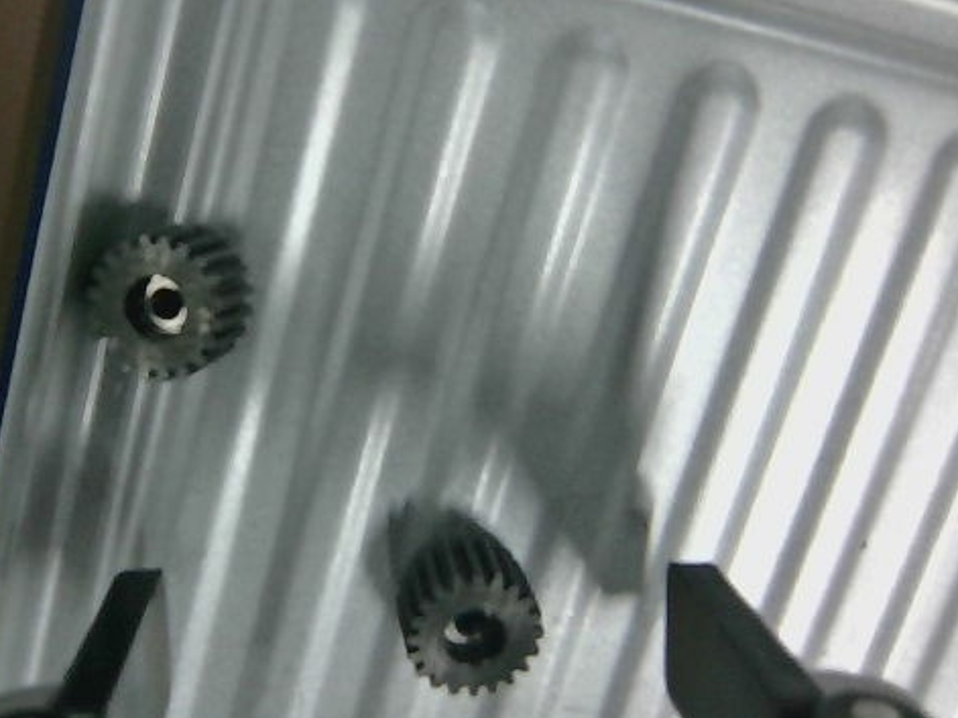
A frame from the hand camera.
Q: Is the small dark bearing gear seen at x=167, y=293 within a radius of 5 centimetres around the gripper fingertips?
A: No
